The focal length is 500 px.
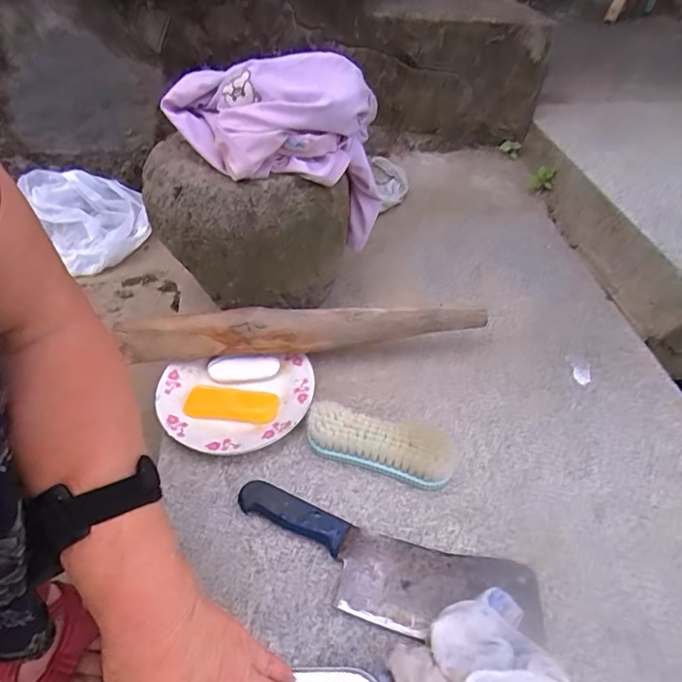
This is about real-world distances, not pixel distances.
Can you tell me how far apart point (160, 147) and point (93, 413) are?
36.3cm

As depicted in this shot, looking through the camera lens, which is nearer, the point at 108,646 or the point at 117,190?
the point at 108,646

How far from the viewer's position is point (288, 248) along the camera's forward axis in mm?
535

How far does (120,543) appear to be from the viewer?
1.013 feet

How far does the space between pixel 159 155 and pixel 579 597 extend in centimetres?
60.5

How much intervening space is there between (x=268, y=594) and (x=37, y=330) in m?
0.292

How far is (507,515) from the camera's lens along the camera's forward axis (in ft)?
1.586

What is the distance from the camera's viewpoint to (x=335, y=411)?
0.520 metres

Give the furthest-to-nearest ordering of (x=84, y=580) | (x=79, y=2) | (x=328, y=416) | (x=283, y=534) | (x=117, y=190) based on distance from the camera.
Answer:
(x=117, y=190)
(x=79, y=2)
(x=328, y=416)
(x=283, y=534)
(x=84, y=580)

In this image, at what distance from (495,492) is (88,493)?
373 millimetres

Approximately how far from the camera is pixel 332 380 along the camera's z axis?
59.3 cm

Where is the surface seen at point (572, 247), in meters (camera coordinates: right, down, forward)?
(0.366, -0.147, 0.785)

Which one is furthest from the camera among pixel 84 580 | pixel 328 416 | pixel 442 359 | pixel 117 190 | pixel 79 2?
pixel 117 190

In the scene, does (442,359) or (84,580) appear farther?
(442,359)

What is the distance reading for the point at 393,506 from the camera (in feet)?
1.604

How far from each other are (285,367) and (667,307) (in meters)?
0.502

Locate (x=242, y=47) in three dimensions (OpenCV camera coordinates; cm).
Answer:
(-15.6, -46.7, 79.0)

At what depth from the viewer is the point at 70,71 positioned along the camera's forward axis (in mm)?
804

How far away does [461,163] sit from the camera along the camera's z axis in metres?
0.949

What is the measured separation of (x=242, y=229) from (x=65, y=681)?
1.418ft

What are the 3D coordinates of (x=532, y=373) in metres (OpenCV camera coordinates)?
(0.235, 0.040, 0.610)

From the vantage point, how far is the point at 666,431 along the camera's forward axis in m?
0.552

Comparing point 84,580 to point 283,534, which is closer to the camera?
point 84,580
